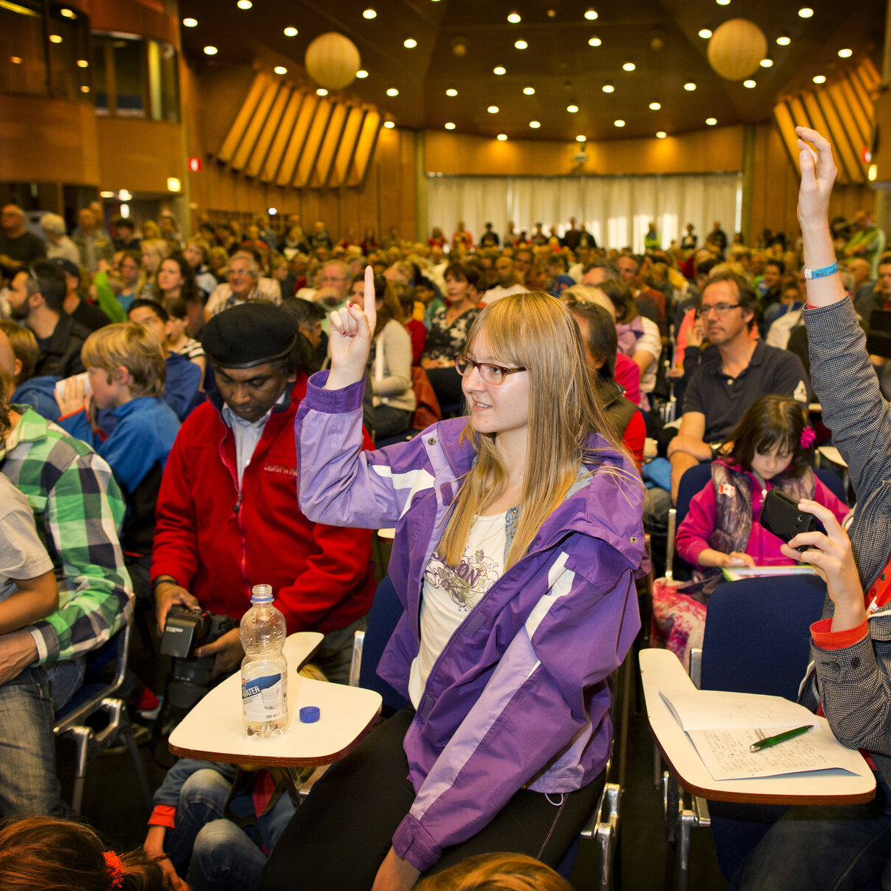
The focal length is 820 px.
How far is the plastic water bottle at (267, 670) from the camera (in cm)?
160.9
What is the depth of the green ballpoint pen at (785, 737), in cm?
148.7
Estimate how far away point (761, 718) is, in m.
1.537
